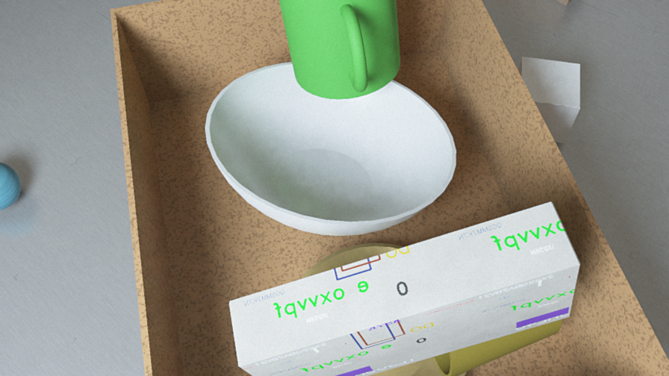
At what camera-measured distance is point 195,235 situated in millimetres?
582

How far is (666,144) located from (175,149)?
0.454m

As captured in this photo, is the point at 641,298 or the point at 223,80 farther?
the point at 223,80

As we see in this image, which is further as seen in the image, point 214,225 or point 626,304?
point 214,225

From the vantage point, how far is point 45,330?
0.541 meters

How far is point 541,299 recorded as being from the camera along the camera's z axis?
38.3cm

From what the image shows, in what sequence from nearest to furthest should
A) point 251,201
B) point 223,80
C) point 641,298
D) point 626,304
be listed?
point 626,304 < point 251,201 < point 641,298 < point 223,80

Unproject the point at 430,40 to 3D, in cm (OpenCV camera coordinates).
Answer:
(9.6, -14.8, 68.4)

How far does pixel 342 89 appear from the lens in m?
0.532

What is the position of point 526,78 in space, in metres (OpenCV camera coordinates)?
(0.171, -0.097, 0.609)

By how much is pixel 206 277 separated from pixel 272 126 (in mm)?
137

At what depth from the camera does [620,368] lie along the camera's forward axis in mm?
452

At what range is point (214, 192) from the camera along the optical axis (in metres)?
0.606

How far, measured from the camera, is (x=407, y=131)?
574 millimetres

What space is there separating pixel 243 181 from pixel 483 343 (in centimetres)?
21.0

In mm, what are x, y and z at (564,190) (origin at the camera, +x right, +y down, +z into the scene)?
(161, 2, 480)

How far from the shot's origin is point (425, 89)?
668 millimetres

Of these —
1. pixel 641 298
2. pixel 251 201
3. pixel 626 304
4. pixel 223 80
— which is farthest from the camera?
pixel 223 80

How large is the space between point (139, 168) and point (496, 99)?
292 millimetres

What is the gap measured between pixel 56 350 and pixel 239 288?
0.148m

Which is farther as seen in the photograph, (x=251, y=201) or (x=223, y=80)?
(x=223, y=80)

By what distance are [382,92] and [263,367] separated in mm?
289

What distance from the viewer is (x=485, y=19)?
555 millimetres
